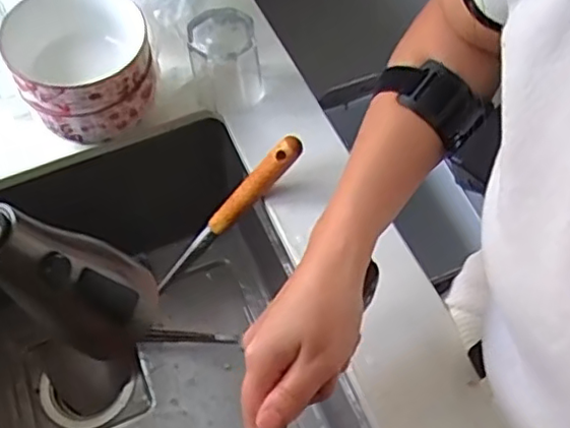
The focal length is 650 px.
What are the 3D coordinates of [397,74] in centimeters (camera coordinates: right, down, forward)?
(7.7, -9.5, 44.3)

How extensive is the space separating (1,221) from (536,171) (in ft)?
0.724

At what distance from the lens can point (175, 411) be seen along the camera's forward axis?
715 mm

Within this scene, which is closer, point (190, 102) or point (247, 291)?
point (190, 102)

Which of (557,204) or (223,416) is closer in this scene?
(557,204)

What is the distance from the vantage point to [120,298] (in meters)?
0.296

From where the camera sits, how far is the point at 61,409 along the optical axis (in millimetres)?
705

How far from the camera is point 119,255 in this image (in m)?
0.310

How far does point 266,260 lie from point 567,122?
60.0 centimetres

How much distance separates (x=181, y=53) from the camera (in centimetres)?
65.4

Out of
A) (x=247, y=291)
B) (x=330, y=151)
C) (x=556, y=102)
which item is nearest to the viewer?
(x=556, y=102)

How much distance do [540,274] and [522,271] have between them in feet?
0.040

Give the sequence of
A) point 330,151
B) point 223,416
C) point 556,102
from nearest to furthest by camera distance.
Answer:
point 556,102 < point 330,151 < point 223,416

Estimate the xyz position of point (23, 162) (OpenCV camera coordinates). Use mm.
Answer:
(-296, -59, 728)

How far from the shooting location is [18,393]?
0.743 meters

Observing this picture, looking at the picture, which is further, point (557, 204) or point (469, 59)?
point (469, 59)

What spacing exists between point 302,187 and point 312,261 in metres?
0.198

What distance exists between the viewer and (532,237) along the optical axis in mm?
282

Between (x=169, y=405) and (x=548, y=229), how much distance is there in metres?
0.543

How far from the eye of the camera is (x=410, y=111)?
42.3cm

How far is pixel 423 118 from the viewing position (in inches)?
16.77

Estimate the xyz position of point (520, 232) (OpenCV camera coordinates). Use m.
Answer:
(0.104, 0.008, 0.290)

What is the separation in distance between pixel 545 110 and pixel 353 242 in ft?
0.541
